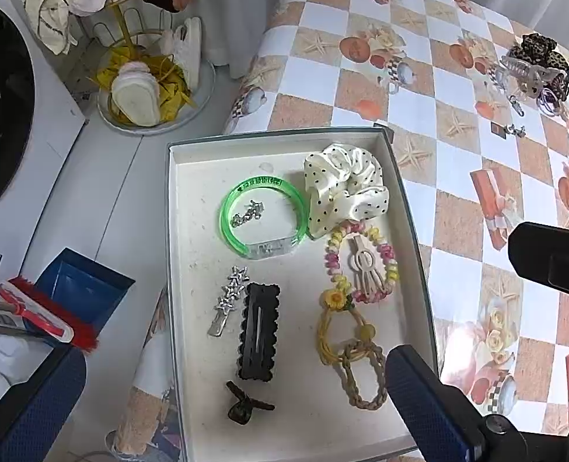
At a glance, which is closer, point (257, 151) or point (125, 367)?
point (257, 151)

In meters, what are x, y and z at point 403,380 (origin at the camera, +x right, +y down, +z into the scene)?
(0.038, 0.045, 0.100)

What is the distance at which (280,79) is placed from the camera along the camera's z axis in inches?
15.41

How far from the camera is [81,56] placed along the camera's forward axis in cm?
110.4

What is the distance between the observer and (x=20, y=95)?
0.64 meters

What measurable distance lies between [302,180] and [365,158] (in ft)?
0.22

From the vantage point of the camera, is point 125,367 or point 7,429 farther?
point 125,367

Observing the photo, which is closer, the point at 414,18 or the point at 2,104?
the point at 414,18

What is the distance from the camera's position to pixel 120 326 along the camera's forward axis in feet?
2.67

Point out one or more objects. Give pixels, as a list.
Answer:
- green bangle (262, 216)

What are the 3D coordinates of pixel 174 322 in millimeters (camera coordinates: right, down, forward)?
(-83, 71, 262)

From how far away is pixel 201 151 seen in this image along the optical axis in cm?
32.8

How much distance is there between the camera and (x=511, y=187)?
37.3 cm

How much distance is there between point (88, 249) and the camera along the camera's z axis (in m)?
0.87

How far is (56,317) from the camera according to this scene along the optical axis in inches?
25.61

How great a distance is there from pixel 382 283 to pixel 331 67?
26.1cm

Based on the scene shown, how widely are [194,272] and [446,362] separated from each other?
24.9 cm

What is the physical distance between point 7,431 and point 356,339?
276 millimetres
